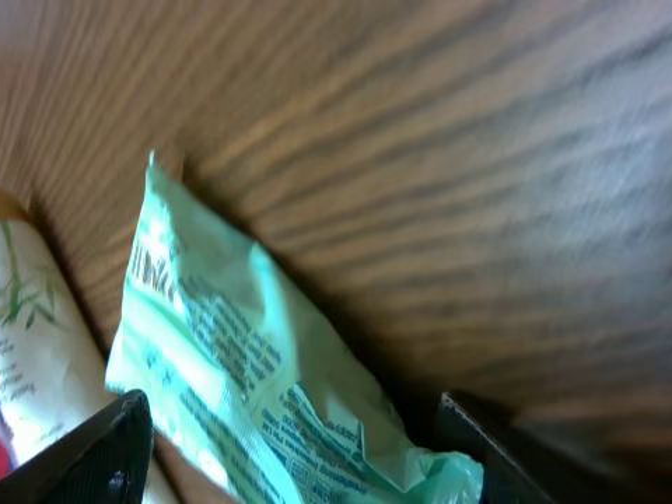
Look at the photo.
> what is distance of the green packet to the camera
95mm
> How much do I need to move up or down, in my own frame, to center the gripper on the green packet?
1mm up
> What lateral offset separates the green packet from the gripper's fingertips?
4mm to the left
